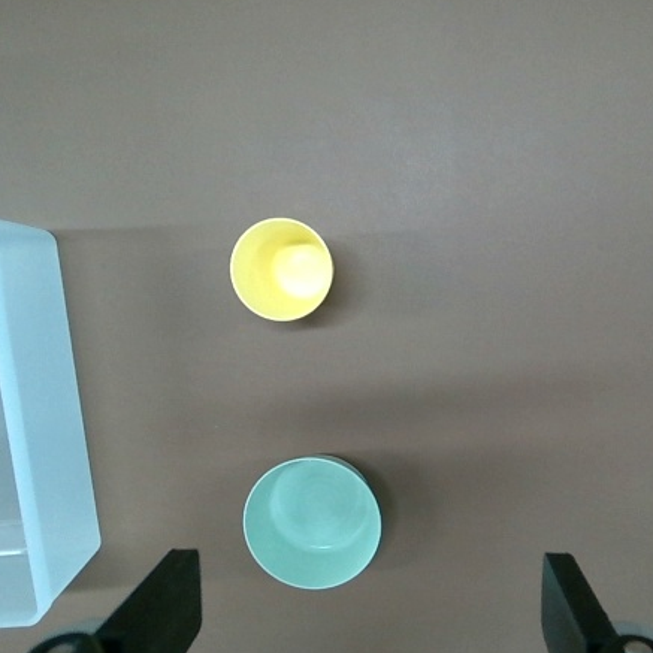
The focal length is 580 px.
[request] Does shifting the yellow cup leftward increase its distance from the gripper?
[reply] Yes
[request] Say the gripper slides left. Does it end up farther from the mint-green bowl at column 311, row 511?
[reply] No
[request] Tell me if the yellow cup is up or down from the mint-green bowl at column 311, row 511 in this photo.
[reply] Up
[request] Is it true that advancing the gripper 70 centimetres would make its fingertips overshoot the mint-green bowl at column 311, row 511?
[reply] Yes
